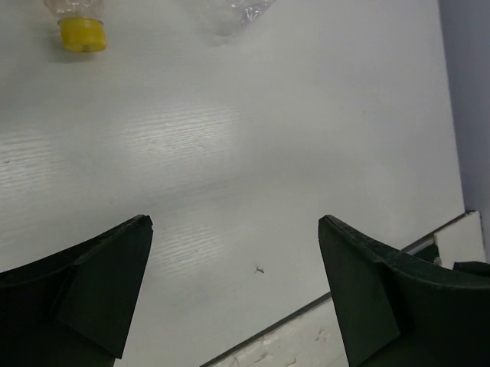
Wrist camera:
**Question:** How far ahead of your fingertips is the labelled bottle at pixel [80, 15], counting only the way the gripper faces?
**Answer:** 172 mm

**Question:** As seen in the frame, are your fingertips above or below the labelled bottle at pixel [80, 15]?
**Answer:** below

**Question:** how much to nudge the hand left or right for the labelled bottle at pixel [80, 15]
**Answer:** 125 mm left

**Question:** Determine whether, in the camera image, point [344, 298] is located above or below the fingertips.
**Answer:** below

